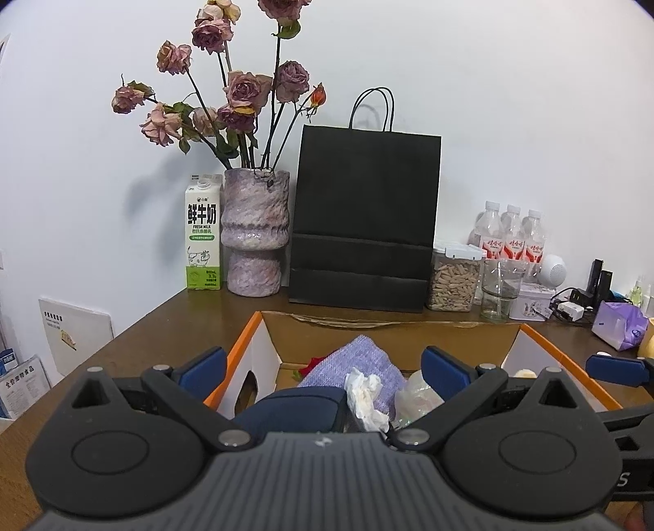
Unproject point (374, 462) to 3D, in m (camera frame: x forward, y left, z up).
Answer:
(0.051, -0.009, -0.037)

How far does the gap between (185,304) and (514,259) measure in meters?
0.683

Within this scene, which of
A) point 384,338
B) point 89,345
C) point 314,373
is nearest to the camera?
point 314,373

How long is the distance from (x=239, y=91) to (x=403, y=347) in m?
0.431

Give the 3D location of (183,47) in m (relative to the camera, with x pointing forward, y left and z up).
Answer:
(0.393, 0.256, 0.408)

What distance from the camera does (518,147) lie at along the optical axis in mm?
570

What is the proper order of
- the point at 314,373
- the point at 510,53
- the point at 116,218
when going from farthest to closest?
the point at 116,218 → the point at 510,53 → the point at 314,373

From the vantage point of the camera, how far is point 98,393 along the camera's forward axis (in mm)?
72

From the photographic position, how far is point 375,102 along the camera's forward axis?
57.6 cm

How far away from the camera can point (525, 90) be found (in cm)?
52.7

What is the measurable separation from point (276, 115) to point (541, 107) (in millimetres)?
641

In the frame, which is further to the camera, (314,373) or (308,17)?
(308,17)

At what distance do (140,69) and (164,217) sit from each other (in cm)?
43.2

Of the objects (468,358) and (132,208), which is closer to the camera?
(468,358)

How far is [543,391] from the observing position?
6.9 centimetres

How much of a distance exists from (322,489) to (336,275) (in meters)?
0.516

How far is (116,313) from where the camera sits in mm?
755

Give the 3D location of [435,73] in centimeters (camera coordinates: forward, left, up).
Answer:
(54.4, -24.6, 44.6)

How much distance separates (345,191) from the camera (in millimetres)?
530

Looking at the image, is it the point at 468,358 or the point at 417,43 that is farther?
the point at 417,43

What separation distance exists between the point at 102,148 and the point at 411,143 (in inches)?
31.33

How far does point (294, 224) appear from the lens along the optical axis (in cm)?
54.6

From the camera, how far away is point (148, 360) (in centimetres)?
33.0
